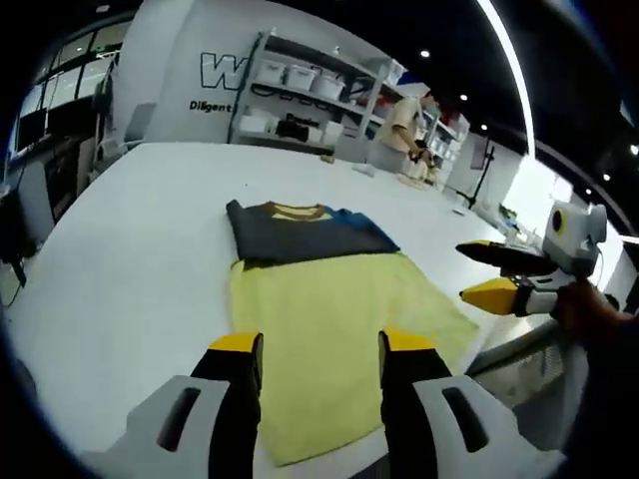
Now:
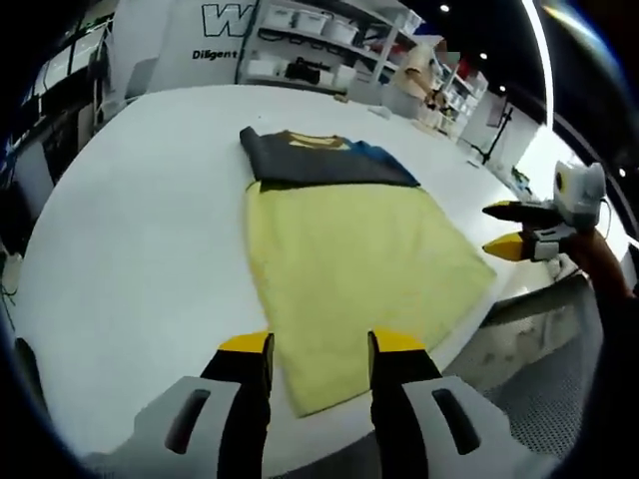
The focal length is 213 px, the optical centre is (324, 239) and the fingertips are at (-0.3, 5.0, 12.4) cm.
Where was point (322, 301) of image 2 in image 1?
[300, 373]
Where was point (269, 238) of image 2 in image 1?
[251, 318]
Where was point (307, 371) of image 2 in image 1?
[286, 431]
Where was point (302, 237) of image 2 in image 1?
[281, 315]
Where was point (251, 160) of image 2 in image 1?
[235, 236]
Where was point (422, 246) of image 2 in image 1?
[404, 313]
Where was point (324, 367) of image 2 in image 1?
[302, 428]
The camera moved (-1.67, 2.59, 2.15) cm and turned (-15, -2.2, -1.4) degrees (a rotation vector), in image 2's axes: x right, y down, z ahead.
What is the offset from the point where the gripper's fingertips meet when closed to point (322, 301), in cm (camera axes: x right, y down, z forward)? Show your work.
Match in image 1: (300, 373)
Lens distortion: too large to triangulate
Depth ≈ 17.6 cm
Right of the camera ≈ -0.1 cm
Down from the camera ≈ 5.4 cm
From the fingertips = (right, down, depth) - fingertips = (-0.1, 5.4, 17.6) - (-0.3, 5.0, 12.4) = (0.2, 0.4, 5.2) cm
Is that point where the fingertips would close? no
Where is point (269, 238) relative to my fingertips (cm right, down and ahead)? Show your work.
Match in image 1: (251, 318)
Lens distortion: too large to triangulate
Depth ≈ 20.6 cm
Right of the camera ≈ -5.5 cm
Down from the camera ≈ -0.1 cm
From the fingertips = (right, down, depth) - fingertips = (-5.5, -0.1, 20.6) - (-0.3, 5.0, 12.4) = (-5.2, -5.1, 8.2) cm
Is that point where the fingertips would close? no
